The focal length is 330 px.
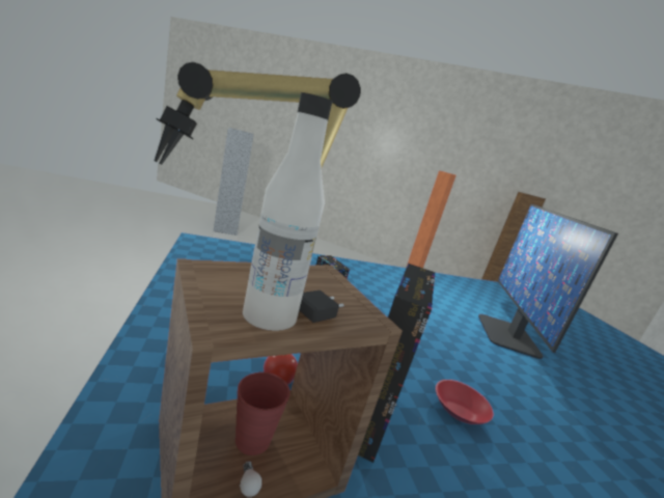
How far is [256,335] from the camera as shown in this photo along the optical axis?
1.086ft

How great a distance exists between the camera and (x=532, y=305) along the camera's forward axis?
1.047 meters

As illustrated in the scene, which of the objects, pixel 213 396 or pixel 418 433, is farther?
pixel 418 433

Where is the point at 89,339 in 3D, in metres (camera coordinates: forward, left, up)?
(1.853, 1.351, -0.506)

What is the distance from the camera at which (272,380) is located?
52.7 cm

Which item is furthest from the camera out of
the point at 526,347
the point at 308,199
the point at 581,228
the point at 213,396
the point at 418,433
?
the point at 526,347

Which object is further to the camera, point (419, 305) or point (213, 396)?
point (213, 396)

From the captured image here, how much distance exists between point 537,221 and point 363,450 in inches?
40.50

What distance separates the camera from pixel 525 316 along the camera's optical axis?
1.071m

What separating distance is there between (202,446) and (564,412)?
2.766ft

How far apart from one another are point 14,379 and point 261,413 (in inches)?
68.89

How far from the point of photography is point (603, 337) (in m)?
1.381

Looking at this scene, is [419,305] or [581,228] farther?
[581,228]

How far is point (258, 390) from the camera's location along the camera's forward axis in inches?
20.82

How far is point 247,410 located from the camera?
1.509ft

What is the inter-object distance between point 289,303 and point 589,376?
114.2cm

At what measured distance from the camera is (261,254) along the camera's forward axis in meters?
0.326

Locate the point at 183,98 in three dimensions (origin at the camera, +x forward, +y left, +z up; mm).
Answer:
(1005, 450, 457)

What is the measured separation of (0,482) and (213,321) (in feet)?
4.837

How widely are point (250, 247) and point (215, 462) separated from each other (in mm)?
953

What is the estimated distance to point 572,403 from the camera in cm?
86.8

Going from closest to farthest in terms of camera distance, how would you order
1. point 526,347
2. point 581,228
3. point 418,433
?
point 418,433 → point 581,228 → point 526,347

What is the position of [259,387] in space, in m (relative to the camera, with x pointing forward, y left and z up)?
(0.528, 0.115, -0.220)
